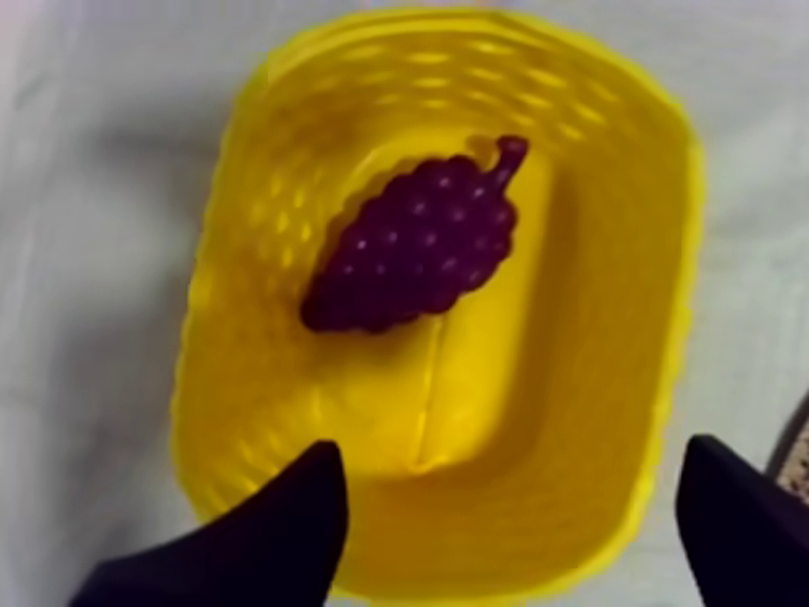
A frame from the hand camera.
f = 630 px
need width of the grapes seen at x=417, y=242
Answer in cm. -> Looks like 6.1cm.
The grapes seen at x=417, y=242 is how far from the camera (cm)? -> I'd say 27.7cm.
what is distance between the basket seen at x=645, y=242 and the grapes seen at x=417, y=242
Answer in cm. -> 10.0cm or so.
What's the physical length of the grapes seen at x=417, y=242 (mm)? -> Around 127mm long.
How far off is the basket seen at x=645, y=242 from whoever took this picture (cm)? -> Looks like 26.3cm.
